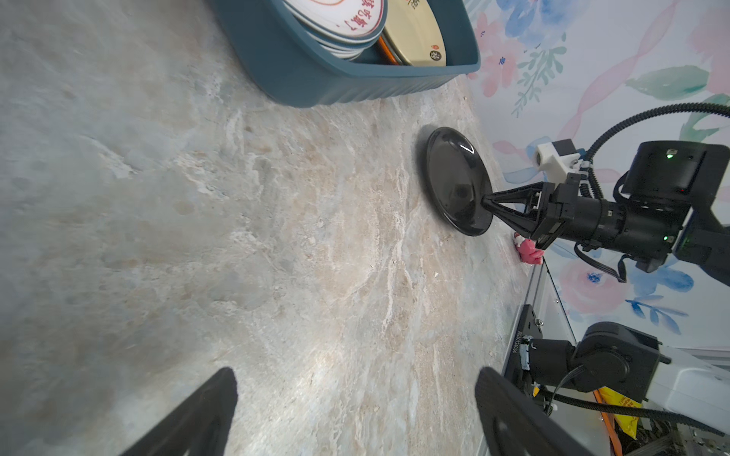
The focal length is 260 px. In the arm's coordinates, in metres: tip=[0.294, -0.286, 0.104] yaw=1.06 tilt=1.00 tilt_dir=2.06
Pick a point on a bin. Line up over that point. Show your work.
Bin: pixel (316, 78)
Going straight down, the gripper lands at: (267, 355)
Error right in the picture ≈ -0.007 m (measured parallel to the ground, though from here the point appears right of the landing spot)
Error up in the picture ≈ 0.160 m
Picture right, in the arm's axes = (cos(yaw), sin(yaw)) = (cos(1.06), sin(1.06)) = (0.489, 0.872)
Picture up, in the arm's axes = (-sin(yaw), cos(yaw)) = (-0.872, 0.489)
Move = error right * picture right + error up * picture up = -0.007 * (0.489, 0.872) + 0.160 * (-0.872, 0.489) = (-0.143, 0.072) m
Goal = tip + move = (0.294, -0.286) + (-0.143, 0.072) = (0.151, -0.214) m
Distance to move = sqrt((-0.143)^2 + 0.072^2) = 0.160 m
Already lined up (within 0.02 m)? 0.160 >= 0.02, so no
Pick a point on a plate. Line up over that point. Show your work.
Plate: pixel (454, 181)
Going straight down, the gripper lands at: (267, 355)
Error right in the picture ≈ 0.258 m
Error up in the picture ≈ 0.206 m
Picture right, in the arm's axes = (cos(yaw), sin(yaw)) = (cos(1.06), sin(1.06)) = (0.489, 0.872)
Picture up, in the arm's axes = (-sin(yaw), cos(yaw)) = (-0.872, 0.489)
Move = error right * picture right + error up * picture up = 0.258 * (0.489, 0.872) + 0.206 * (-0.872, 0.489) = (-0.053, 0.326) m
Goal = tip + move = (0.294, -0.286) + (-0.053, 0.326) = (0.241, 0.040) m
Distance to move = sqrt((-0.053)^2 + 0.326^2) = 0.330 m
Already lined up (within 0.02 m)? 0.330 >= 0.02, so no
